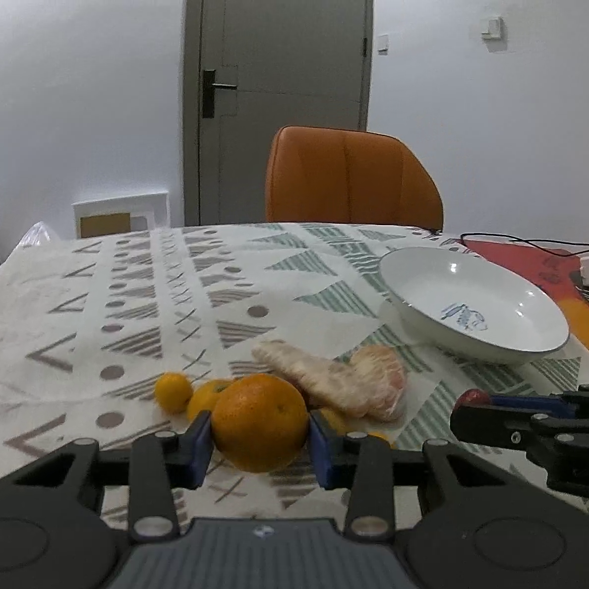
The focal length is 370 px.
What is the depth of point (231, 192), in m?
1.640
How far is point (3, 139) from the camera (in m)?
1.212
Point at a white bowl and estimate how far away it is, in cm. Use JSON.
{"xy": [470, 305], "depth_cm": 35.2}
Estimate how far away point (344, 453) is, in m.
0.104
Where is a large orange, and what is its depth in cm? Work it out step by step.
Location: (259, 417)
Edges: (259, 374), (259, 472)
Span in the image = 472 - 374 = 98 px
True span ≈ 3.8 cm
Depth = focal length × true span / span in the image = 370 × 3.8 / 98 = 14.3 cm
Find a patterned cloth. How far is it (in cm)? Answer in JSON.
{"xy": [57, 352], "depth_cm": 25.8}
